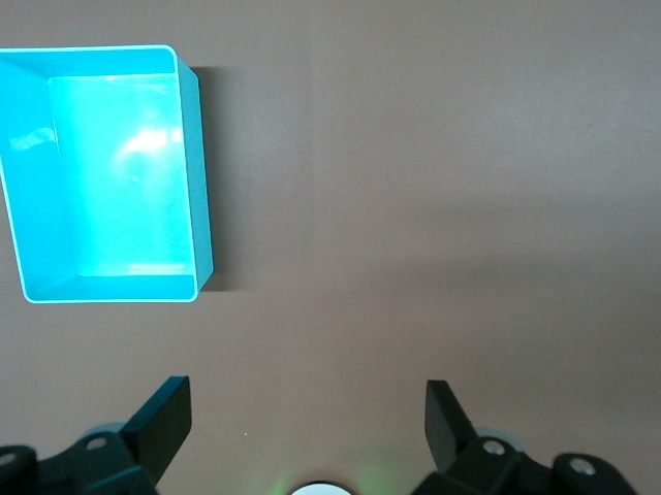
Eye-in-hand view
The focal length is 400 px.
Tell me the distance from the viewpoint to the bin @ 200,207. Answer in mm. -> 577
